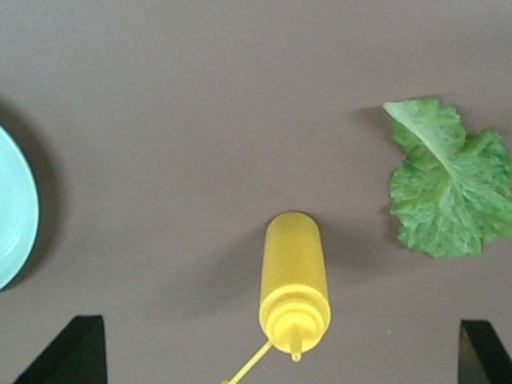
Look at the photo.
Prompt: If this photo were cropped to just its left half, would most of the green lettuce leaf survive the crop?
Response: no

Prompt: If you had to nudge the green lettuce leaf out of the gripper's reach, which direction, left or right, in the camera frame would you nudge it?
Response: right

